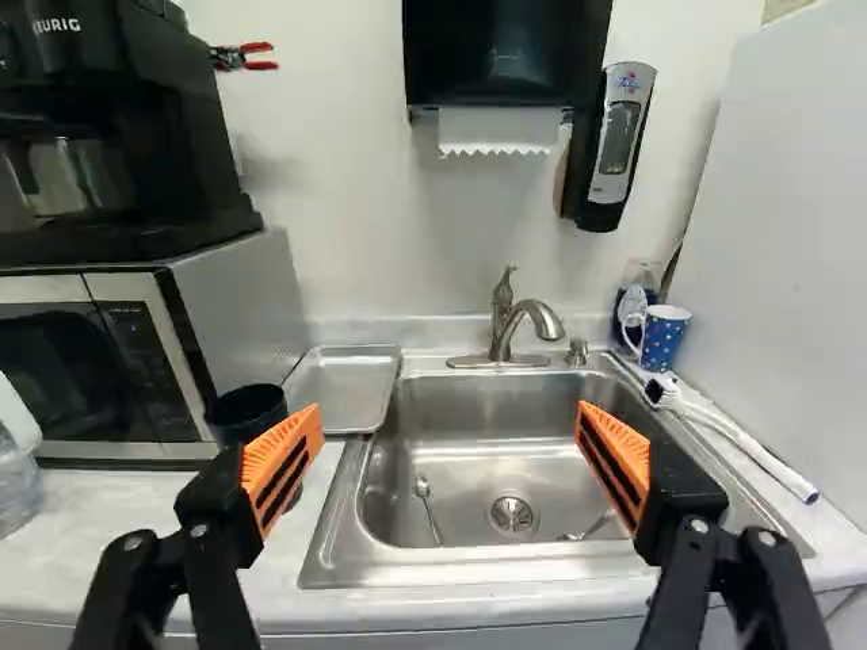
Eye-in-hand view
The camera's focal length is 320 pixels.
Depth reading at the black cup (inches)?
17.0 inches
